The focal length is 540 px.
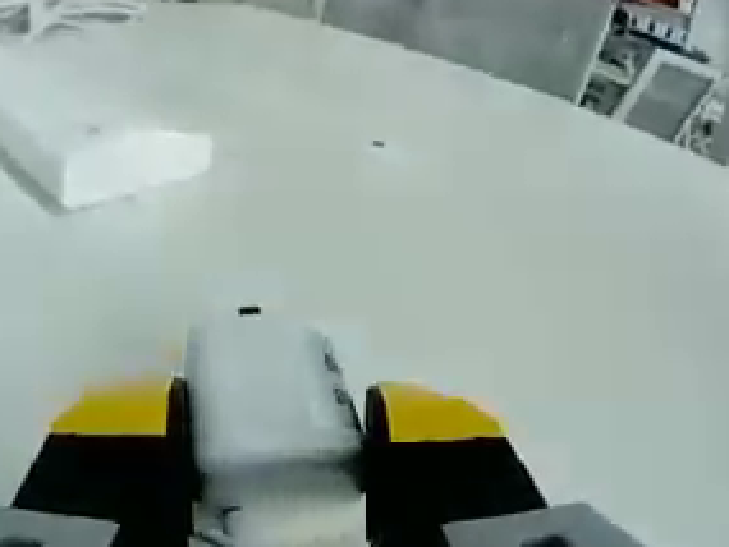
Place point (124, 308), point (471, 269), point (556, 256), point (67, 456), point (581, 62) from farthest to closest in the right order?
point (581, 62)
point (556, 256)
point (471, 269)
point (124, 308)
point (67, 456)

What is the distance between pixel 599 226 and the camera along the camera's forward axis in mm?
360

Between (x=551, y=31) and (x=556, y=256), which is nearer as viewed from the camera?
(x=556, y=256)

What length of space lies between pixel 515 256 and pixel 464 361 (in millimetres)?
106

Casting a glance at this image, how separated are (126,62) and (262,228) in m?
0.308

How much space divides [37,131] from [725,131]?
295.1 centimetres

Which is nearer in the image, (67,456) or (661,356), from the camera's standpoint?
(67,456)

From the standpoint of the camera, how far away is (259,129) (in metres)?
0.364

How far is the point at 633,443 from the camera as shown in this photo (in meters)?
0.179

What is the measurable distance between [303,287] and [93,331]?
85 millimetres

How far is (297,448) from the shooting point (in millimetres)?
98

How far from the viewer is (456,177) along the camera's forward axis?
0.371m

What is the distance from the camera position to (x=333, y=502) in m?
0.104

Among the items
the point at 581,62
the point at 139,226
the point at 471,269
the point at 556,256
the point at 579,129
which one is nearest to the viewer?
the point at 139,226

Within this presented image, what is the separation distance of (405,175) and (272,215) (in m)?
0.124

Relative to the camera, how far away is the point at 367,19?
1756 mm

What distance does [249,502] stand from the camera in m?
0.100

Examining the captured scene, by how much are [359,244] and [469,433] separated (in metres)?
0.168

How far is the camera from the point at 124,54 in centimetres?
46.4

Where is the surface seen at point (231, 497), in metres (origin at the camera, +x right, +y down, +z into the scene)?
(-0.024, 0.045, 0.098)

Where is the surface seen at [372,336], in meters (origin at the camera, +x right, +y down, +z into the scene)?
(0.003, 0.024, 0.202)

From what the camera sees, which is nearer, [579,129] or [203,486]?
[203,486]

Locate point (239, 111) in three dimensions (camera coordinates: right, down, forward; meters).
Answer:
(-0.094, -0.122, 0.389)
